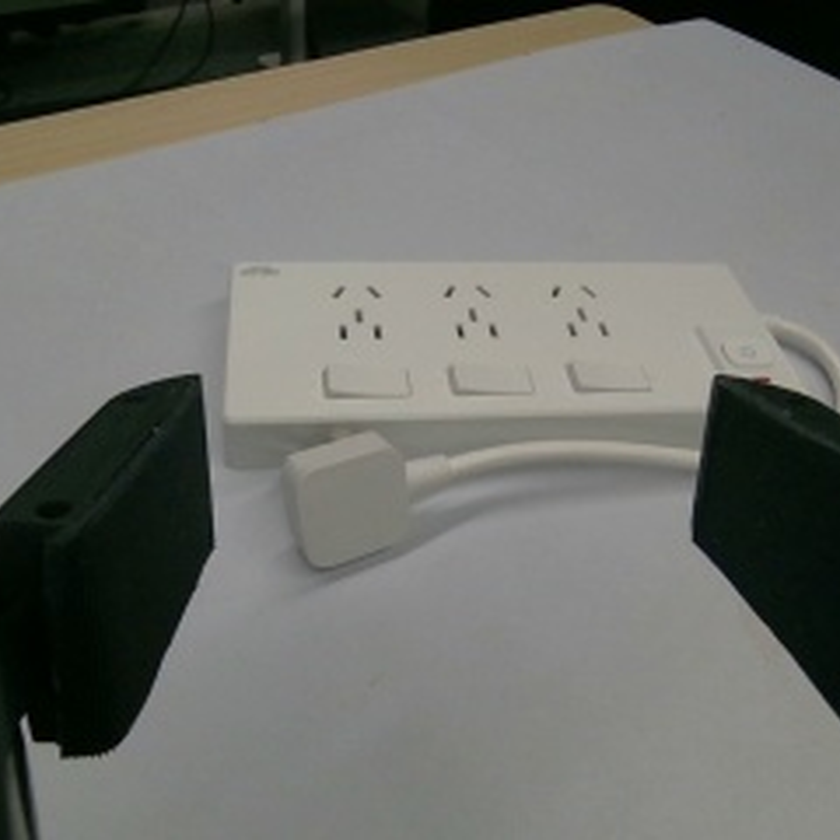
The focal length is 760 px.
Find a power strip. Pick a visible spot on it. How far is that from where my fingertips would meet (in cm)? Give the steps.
Where the fingertips would meet: at (474, 433), depth ≈ 11.2 cm
Power strip: at (460, 358), depth ≈ 27.6 cm
Ahead = object depth - fingertip depth = 27.6 - 11.2 = 16.4 cm
Right of the fingertips ≈ 1.0 cm
Down from the fingertips ≈ -2.4 cm
Distance = √(ahead² + right² + down²) = √(16.4² + 1.0² + (-2.4)²) = 16.6 cm
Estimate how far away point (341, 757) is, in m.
0.200
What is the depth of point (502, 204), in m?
0.387
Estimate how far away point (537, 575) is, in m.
0.243
